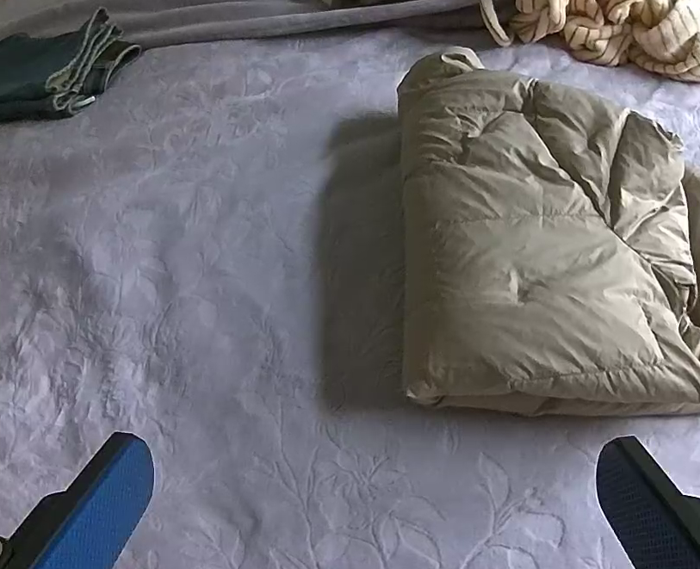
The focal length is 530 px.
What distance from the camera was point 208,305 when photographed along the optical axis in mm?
474

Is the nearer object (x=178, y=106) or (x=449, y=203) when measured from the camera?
(x=449, y=203)

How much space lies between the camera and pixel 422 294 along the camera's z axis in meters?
0.38

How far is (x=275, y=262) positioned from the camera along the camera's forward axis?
1.630 feet

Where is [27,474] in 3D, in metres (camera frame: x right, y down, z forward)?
(-0.282, 0.165, 0.382)

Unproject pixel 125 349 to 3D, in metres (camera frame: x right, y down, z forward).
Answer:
(-0.204, 0.059, 0.452)

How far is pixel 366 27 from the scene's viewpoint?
71.8 centimetres

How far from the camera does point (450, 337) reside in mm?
348

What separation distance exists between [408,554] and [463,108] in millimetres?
363

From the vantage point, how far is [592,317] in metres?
0.32

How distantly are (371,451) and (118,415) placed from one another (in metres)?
0.22

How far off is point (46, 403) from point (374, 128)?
44.8 cm

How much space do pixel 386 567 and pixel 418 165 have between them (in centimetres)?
31.7

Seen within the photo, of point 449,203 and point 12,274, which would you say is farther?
point 12,274

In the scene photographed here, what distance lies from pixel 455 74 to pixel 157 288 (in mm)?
350

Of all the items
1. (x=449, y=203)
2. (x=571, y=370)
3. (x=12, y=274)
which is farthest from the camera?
(x=12, y=274)

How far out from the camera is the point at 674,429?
364 mm

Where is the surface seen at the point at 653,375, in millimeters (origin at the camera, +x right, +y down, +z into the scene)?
(198, 60, 305)

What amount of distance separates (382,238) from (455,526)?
268mm

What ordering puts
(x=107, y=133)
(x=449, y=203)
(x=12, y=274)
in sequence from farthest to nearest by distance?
(x=107, y=133) → (x=12, y=274) → (x=449, y=203)

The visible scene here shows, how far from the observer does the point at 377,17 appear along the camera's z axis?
681 millimetres

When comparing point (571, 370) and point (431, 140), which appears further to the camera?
point (431, 140)

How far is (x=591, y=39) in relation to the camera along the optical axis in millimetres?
636
